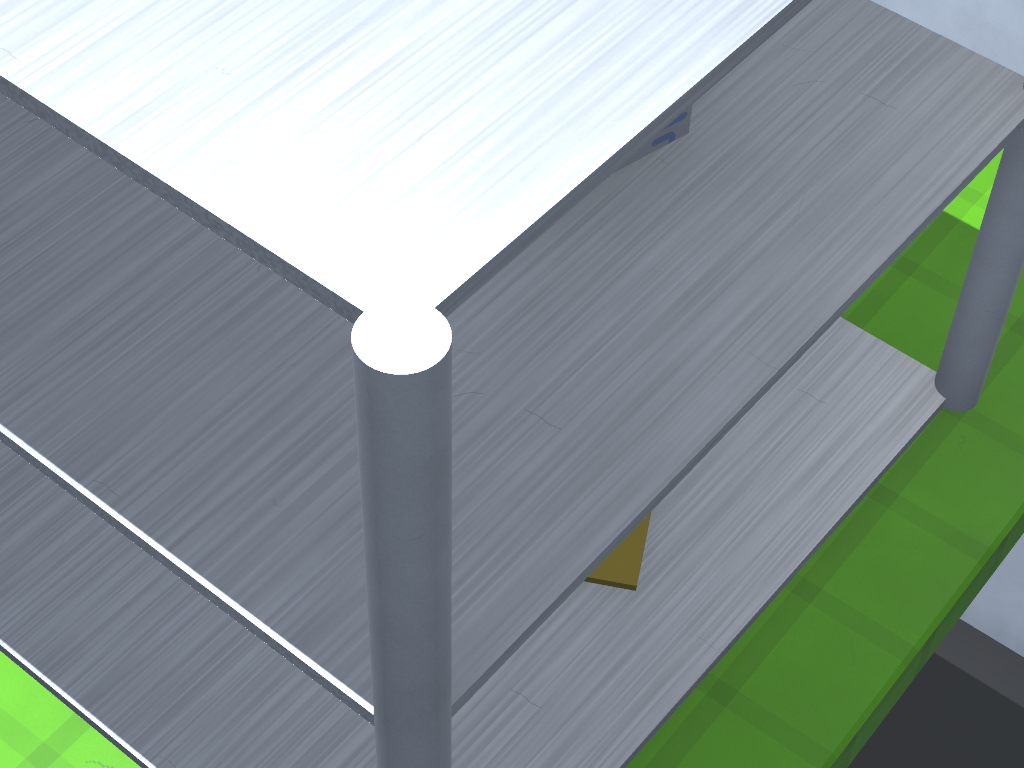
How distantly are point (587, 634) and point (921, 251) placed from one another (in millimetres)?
232

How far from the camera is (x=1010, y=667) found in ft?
4.853

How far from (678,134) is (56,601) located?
0.259 meters

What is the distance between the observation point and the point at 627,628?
2.101 ft

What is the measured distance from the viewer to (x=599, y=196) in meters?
0.567

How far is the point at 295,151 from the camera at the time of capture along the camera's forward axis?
0.366 metres

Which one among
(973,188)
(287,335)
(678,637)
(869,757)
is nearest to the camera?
(287,335)

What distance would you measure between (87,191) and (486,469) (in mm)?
155

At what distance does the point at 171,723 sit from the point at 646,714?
153 millimetres

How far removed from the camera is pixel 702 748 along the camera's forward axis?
2.027ft

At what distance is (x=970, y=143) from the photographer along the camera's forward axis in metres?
0.586

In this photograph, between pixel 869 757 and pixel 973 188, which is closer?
pixel 973 188

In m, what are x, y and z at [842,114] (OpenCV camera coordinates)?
(0.102, -0.084, 0.593)

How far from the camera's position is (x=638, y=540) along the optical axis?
0.660 metres

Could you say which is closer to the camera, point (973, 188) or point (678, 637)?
point (678, 637)

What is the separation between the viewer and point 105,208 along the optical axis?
0.558 meters

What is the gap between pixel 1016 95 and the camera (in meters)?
0.600

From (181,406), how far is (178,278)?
47 mm

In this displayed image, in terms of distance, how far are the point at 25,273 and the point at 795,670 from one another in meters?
0.282

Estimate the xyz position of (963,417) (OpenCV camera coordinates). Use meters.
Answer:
(0.168, 0.012, 0.710)

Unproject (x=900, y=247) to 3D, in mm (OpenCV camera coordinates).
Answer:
(113, -40, 558)

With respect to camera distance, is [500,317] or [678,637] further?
[678,637]

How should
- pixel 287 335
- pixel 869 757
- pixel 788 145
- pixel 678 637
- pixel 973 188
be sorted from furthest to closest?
pixel 869 757 → pixel 973 188 → pixel 678 637 → pixel 788 145 → pixel 287 335
